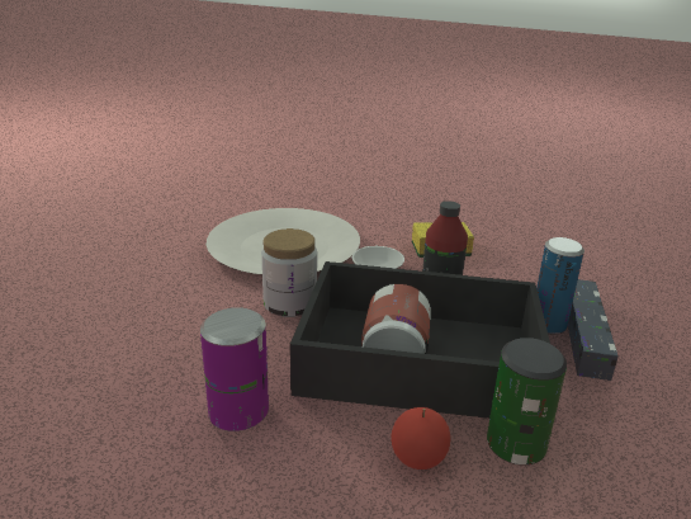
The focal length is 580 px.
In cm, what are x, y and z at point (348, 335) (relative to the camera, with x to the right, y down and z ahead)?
(0.5, 10.5, 80.9)

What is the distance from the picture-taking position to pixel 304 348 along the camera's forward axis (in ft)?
2.198

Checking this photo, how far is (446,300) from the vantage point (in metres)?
0.830

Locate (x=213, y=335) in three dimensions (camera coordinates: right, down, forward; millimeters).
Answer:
(-131, 76, 603)

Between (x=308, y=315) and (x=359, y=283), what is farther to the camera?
(x=359, y=283)

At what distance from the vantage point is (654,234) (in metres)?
1.135

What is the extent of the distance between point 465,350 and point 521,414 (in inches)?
8.12

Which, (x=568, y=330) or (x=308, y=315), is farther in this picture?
(x=568, y=330)

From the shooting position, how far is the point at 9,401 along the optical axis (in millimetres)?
696

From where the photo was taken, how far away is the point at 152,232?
3.549 ft

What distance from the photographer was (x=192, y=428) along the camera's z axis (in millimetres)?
660

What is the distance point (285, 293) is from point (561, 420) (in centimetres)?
39.5

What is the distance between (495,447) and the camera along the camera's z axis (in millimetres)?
619

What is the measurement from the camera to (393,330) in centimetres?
69.2

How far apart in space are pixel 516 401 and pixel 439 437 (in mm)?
85

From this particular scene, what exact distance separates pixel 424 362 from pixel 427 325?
90 millimetres

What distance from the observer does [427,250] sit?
2.817 ft

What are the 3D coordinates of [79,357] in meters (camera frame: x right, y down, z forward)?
(-0.331, 0.122, 0.767)

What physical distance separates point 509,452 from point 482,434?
1.94 inches

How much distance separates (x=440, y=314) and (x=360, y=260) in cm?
19.8
